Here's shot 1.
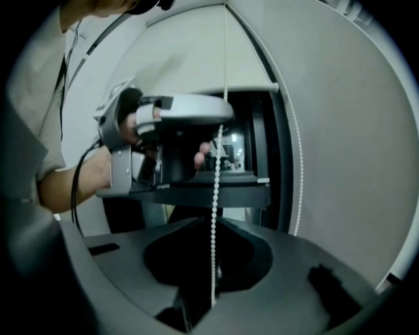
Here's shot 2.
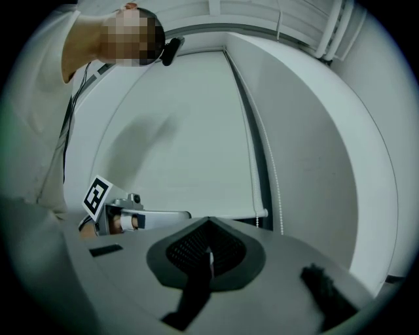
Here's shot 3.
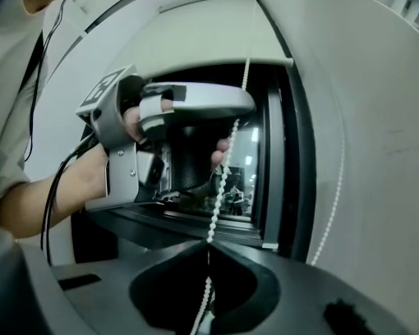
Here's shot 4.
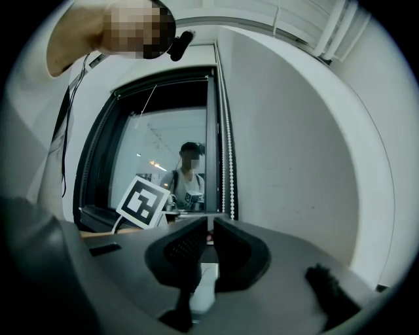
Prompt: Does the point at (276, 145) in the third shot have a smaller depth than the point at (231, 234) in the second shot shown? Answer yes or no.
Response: no

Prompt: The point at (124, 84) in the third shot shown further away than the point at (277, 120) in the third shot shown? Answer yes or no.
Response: no

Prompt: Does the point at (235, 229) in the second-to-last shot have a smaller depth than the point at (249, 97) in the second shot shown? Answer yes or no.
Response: yes

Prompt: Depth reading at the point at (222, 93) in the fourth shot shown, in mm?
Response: 339mm

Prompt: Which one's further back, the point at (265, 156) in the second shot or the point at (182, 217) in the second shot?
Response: the point at (265, 156) in the second shot

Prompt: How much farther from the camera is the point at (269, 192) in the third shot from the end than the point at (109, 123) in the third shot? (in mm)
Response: 164mm

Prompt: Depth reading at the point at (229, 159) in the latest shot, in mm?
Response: 263mm

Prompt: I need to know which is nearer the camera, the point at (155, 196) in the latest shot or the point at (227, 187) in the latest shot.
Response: the point at (155, 196) in the latest shot

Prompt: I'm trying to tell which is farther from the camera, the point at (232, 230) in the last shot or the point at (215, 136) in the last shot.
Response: the point at (215, 136) in the last shot

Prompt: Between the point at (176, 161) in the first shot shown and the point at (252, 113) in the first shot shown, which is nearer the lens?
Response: the point at (176, 161) in the first shot shown

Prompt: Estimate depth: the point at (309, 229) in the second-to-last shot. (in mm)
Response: 164mm

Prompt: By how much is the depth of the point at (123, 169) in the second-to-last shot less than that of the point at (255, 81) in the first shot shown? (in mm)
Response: 63mm

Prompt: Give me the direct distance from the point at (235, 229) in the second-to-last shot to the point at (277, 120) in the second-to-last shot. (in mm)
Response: 272mm

